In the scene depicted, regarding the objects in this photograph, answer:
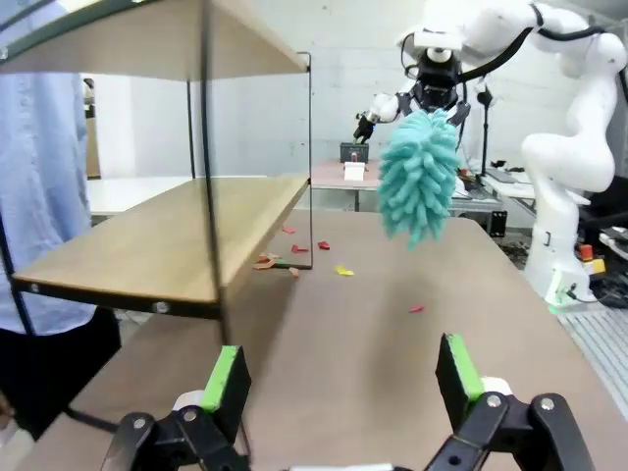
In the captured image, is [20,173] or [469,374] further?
[20,173]

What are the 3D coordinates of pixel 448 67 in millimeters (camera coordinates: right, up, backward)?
(228, 293, -522)

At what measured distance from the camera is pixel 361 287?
55.5 centimetres

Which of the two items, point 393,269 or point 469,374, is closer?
point 469,374

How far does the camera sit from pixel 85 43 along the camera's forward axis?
185 mm

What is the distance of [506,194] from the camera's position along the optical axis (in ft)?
5.551

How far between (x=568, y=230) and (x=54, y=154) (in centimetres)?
100.5

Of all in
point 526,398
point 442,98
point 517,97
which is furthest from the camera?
point 517,97

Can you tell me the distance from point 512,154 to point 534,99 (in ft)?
2.053

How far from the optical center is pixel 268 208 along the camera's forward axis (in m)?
0.391

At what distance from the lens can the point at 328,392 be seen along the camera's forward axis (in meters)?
0.342

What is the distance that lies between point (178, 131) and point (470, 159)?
2077mm

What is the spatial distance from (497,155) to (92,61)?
3544 mm

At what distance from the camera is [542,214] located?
71.4 centimetres

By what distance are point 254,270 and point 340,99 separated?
2.893 m

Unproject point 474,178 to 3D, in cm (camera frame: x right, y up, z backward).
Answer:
(100.4, 39.1, -205.2)

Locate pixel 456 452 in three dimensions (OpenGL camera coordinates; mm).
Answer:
(35, -52, -71)

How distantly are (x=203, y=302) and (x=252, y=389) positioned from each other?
0.597ft

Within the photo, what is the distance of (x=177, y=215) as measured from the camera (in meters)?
0.371

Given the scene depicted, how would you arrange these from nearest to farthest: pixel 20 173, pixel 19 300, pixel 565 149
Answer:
pixel 19 300 → pixel 20 173 → pixel 565 149

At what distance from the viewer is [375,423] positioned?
0.299 meters

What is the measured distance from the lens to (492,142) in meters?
3.071

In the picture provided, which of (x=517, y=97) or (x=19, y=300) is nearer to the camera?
(x=19, y=300)
